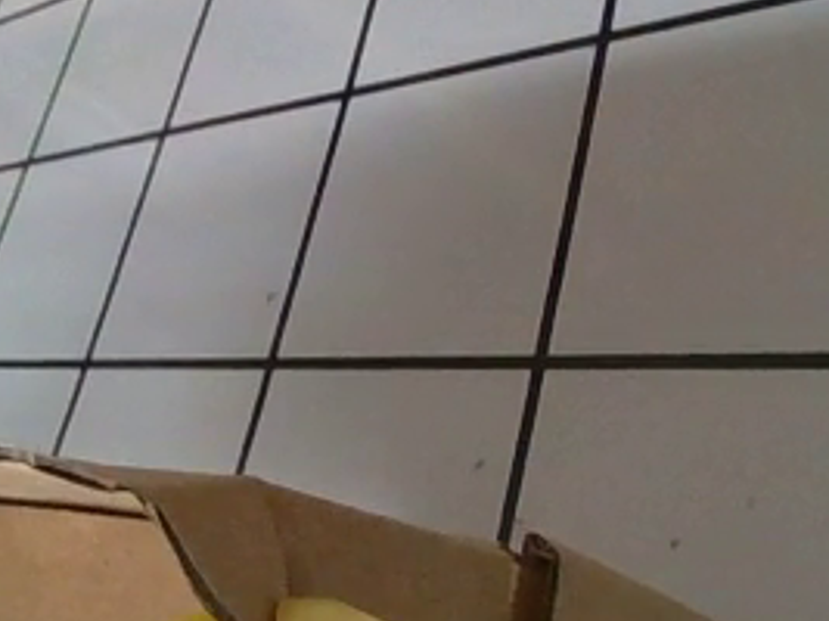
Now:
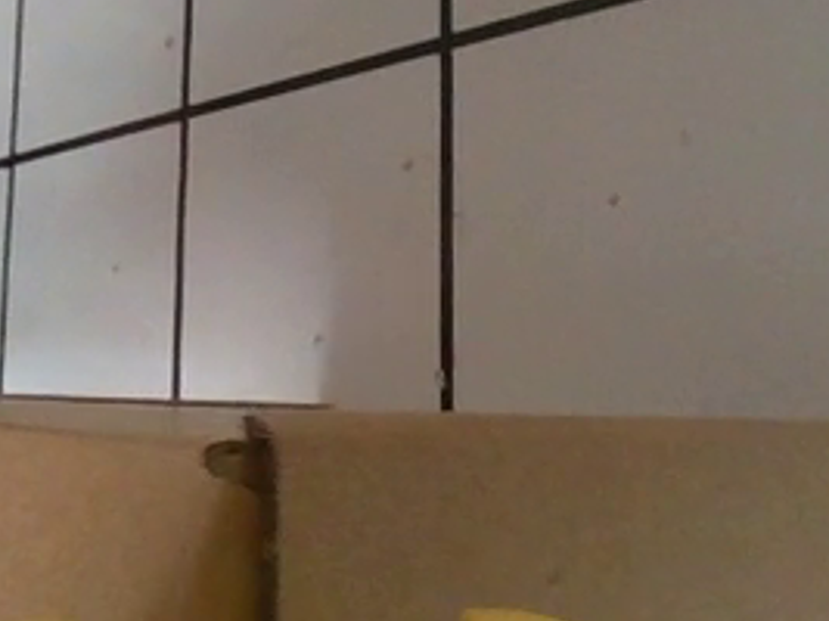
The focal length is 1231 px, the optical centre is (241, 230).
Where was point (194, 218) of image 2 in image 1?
[253, 464]
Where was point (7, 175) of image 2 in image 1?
[77, 376]
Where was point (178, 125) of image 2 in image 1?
[260, 373]
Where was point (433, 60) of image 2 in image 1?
[522, 375]
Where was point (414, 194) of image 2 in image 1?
[477, 493]
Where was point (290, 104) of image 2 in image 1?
[374, 381]
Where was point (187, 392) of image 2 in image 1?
out of view
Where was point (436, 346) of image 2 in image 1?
out of view
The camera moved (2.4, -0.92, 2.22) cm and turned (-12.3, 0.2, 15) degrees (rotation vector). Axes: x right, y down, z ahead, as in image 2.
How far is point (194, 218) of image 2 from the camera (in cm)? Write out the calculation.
In image 1: (253, 464)
Lens distortion: small
With the camera's turn undone = (253, 464) rotated by (12.3, -0.2, -15) degrees = (274, 190)
Disparity in x = 274 − 194 = 80 px
Pixels from centre = 274 − 241 = 33 px
Depth = (focal length × move right − pixels from centre × move ahead) / disparity = (1231 × 2.4 − 33 × 2.22) / 80 = (2954.4 − 73.26) / 80 = 2881.14 / 80 = 36.0 cm
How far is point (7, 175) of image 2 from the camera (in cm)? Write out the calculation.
In image 1: (77, 376)
Lens distortion: small
With the camera's turn undone = (77, 376) rotated by (12.3, -0.2, -15) degrees = (82, 152)
Disparity in x = 82 − 7 = 75 px
Pixels from centre = 82 − 241 = -159 px
Depth = (focal length × move right − pixels from centre × move ahead) / disparity = (1231 × 2.4 − (-159) × 2.22) / 75 = (2954.4 − (-352.98)) / 75 = 3307.38 / 75 = 44.1 cm
